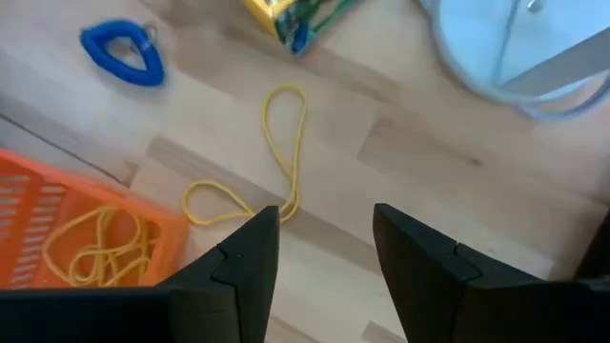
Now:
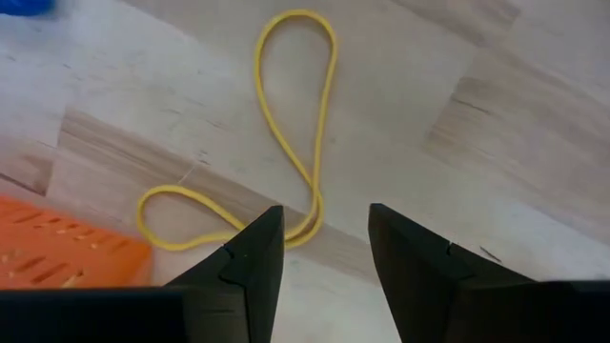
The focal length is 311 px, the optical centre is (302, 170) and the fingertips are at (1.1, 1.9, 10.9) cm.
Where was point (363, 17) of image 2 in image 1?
[320, 88]
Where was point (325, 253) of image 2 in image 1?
[300, 230]
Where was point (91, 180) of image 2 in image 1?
[160, 177]
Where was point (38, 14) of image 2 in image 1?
[155, 85]
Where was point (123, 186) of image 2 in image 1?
[179, 180]
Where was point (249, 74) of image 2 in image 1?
[259, 118]
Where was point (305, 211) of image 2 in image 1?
[287, 198]
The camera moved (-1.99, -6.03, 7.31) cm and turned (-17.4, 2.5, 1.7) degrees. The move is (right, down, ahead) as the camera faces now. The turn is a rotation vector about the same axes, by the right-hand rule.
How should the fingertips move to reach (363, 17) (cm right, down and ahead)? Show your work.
Match in image 1: (320, 88)
Lens distortion: small
Without the rotation = (320, 88) rotated by (17.4, -2.5, -1.7) degrees = (304, -26)
Parallax in x = 304 − 363 = -59 px
Pixels from centre = 304 − 302 = 2 px
Depth = (focal length × move right − pixels from centre × move ahead) ÷ parallax = (311 × (-1.99) − 2 × 7.31) ÷ (-59) = (-618.89 − 14.62) ÷ (-59) = -633.51 ÷ (-59) = 10.7 cm
Right of the camera = (x − centre x) × depth ÷ focal length = (363 − 302) × 10.7 ÷ 311 = 2.1 cm
Down from the camera = (y − centre y) × depth ÷ focal length = (17 − 170) × 10.7 ÷ 311 = -5.3 cm
From the fingertips = (right, down, depth) − fingertips = (2.1, -5.3, 10.7) − (1.1, 1.9, 10.9) = (1.0, -7.2, -0.2) cm
Between the fingers? no
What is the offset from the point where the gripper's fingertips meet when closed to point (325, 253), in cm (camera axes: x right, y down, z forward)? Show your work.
Match in image 1: (300, 230)
Lens distortion: small
Without the rotation = (300, 230) rotated by (17.4, -2.5, -1.7) degrees = (287, 135)
Parallax in y = 135 − 253 = -118 px
Pixels from centre = 135 − 170 = -35 px
Depth = (focal length × move down − pixels from centre × move ahead) ÷ parallax = (311 × (-6.03) − (-35) × 7.31) ÷ (-118) = (-1875.33 − (-255.85)) ÷ (-118) = -1619.48 ÷ (-118) = 13.7 cm
Right of the camera = (x − centre x) × depth ÷ focal length = (325 − 302) × 13.7 ÷ 311 = 1.0 cm
Down from the camera = (y − centre y) × depth ÷ focal length = (253 − 170) × 13.7 ÷ 311 = 3.7 cm
From the fingertips = (right, down, depth) − fingertips = (1.0, 3.7, 13.7) − (1.1, 1.9, 10.9) = (-0.1, 1.8, 2.8) cm
Between the fingers? no
